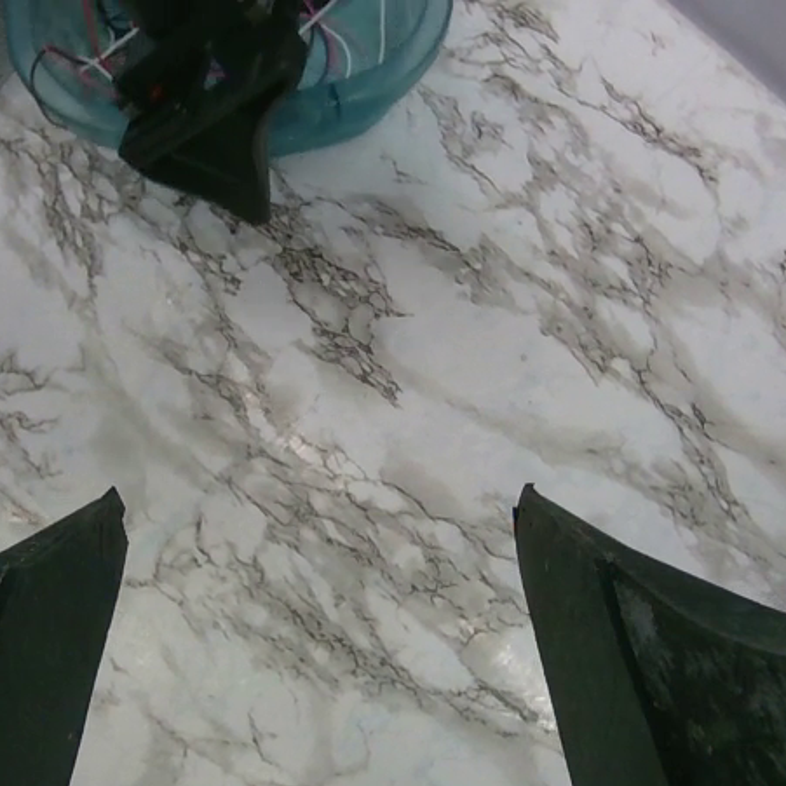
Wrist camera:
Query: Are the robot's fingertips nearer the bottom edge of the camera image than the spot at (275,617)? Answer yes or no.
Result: no
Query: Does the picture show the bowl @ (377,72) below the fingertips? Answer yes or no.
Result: no
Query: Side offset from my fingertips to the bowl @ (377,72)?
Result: right by 2.6 centimeters
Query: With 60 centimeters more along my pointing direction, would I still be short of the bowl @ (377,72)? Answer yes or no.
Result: no
